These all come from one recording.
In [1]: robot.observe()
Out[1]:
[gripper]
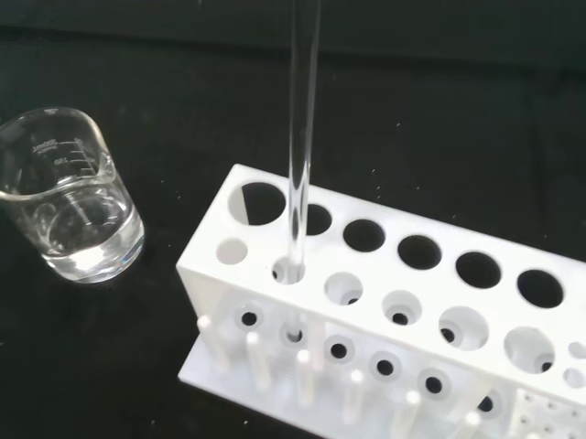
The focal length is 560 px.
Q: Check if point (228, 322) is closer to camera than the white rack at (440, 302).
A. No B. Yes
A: A.
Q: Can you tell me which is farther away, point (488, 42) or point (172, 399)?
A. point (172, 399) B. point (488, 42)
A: B.
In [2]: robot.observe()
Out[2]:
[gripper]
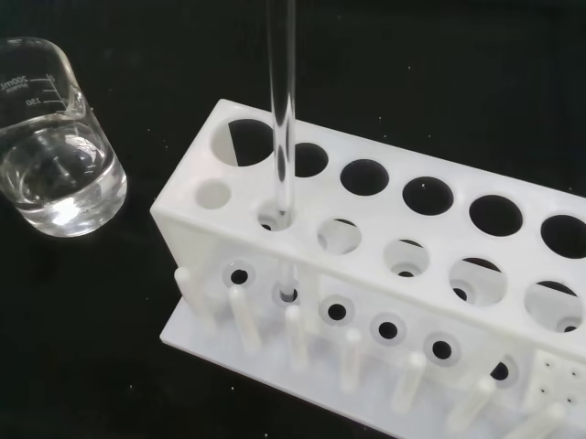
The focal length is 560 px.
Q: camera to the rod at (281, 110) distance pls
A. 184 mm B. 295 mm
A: A.
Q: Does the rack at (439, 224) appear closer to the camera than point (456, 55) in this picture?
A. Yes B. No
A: A.
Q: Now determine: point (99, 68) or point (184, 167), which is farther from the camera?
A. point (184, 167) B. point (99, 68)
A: B.
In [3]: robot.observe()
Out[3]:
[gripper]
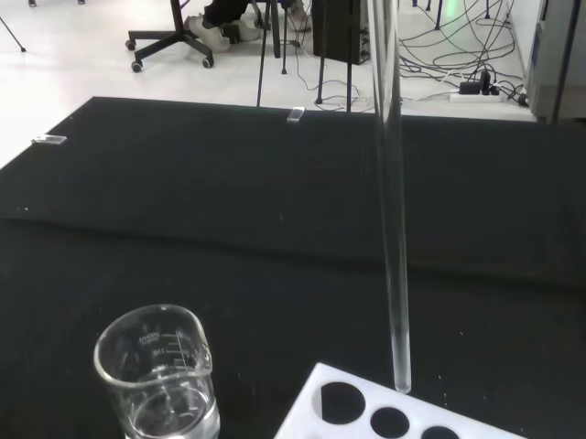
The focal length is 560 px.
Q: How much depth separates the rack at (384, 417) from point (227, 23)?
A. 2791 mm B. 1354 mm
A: A.
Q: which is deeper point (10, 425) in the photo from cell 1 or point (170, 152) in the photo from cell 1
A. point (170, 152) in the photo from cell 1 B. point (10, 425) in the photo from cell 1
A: A.
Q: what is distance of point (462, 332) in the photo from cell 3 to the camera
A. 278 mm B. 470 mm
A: B.
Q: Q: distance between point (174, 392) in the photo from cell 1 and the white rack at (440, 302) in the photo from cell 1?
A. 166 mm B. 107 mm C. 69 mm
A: A.
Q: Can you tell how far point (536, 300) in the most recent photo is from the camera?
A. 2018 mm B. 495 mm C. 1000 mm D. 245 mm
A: B.
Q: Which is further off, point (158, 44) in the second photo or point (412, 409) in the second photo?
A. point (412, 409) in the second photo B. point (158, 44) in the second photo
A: B.
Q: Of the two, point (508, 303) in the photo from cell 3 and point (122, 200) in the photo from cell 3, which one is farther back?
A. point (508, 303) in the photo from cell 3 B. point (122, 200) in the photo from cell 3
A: B.
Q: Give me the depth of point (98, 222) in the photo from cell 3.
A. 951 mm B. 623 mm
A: B.
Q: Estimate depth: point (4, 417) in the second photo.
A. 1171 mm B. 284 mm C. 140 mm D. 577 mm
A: B.
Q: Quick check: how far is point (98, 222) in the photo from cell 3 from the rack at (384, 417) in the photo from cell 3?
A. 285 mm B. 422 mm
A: B.
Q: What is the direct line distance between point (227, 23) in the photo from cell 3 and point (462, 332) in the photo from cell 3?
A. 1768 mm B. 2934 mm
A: B.
